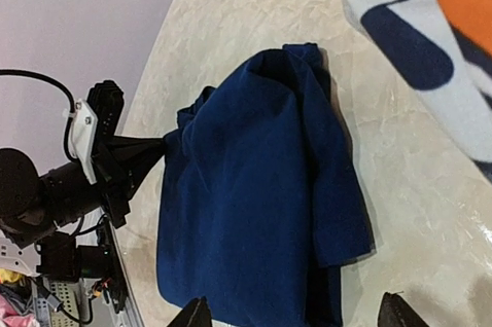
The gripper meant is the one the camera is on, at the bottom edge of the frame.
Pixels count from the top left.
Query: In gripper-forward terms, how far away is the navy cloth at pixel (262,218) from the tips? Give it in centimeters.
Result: 12.3
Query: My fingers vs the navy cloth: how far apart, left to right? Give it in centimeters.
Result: left 1.9
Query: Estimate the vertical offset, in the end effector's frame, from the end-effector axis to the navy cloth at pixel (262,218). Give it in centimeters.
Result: down 6.0
